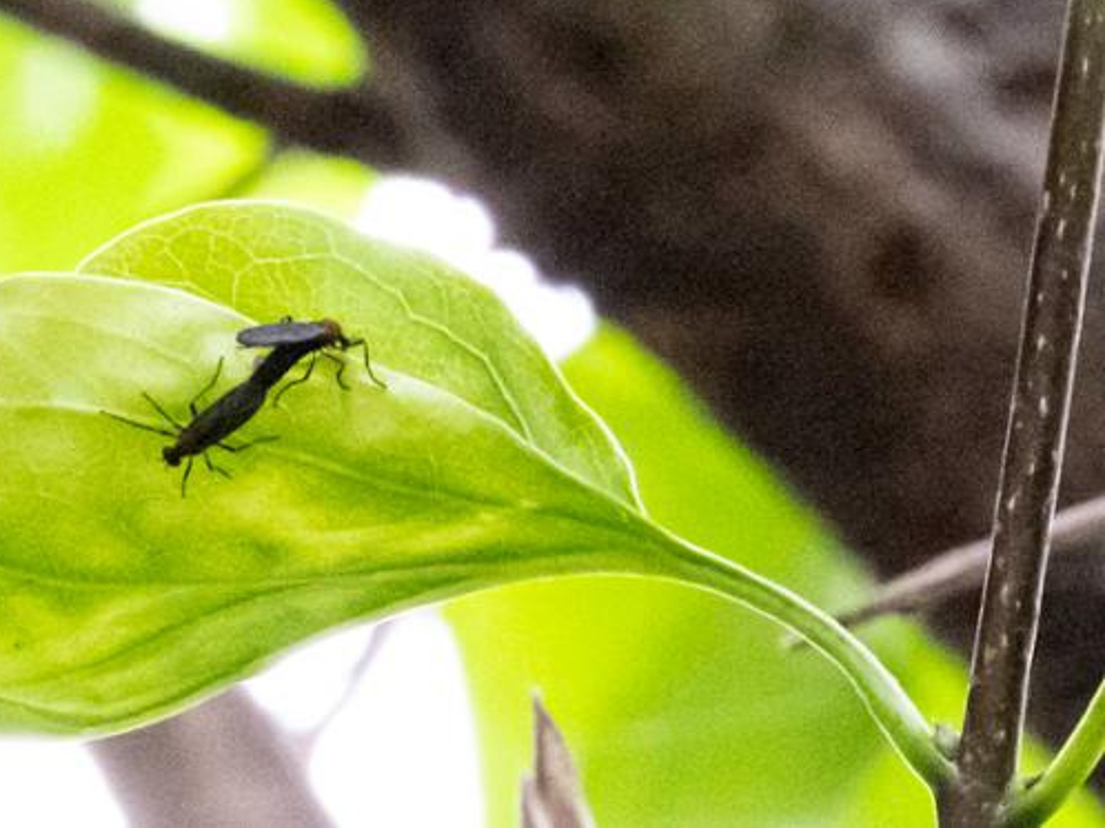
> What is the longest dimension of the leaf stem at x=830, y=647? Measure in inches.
1.0
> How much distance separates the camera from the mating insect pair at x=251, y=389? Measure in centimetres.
17.7
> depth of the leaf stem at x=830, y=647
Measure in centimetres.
18.5
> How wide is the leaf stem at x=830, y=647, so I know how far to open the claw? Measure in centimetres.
0.2
